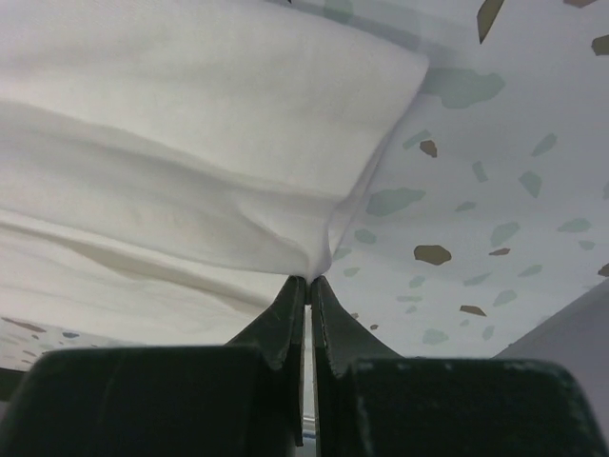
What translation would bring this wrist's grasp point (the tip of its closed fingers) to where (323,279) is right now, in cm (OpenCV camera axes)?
(0.5, -0.2, -1.4)

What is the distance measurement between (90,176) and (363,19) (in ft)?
0.407

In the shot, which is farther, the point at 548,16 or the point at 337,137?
the point at 337,137

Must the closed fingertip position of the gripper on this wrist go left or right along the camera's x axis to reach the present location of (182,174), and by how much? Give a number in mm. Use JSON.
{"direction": "left", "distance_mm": 51}

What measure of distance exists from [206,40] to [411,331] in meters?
0.201

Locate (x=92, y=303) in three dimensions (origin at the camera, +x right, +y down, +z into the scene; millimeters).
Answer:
(-142, 45, 241)

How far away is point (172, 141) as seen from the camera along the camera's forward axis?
0.461 ft

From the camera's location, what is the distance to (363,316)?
0.756ft

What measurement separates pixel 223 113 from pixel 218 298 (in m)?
0.122

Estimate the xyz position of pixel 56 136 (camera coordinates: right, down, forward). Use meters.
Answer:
(-0.098, -0.038, 0.142)

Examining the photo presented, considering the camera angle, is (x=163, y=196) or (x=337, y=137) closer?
(x=337, y=137)

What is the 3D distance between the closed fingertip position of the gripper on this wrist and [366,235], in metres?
0.040

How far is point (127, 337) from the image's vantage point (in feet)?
0.904

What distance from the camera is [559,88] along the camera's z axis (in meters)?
0.113

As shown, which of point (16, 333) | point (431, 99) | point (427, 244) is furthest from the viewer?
point (16, 333)

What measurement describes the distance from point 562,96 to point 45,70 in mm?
167

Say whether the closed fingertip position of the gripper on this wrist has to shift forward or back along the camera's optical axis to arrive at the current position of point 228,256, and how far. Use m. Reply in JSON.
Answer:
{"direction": "forward", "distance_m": 0.036}

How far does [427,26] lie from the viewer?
104mm

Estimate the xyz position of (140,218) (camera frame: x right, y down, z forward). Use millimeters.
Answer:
(-79, -7, 171)

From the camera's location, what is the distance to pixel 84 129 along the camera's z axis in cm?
13.9

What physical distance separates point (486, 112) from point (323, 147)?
56mm

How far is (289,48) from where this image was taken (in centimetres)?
10.9

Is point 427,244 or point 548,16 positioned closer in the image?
point 548,16

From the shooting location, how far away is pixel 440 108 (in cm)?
12.2

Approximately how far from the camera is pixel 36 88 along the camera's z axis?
5.02 inches

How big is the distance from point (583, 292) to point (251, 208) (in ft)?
0.573

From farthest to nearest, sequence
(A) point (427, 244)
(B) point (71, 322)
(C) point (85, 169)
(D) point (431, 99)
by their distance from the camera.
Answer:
(B) point (71, 322) > (A) point (427, 244) > (C) point (85, 169) > (D) point (431, 99)
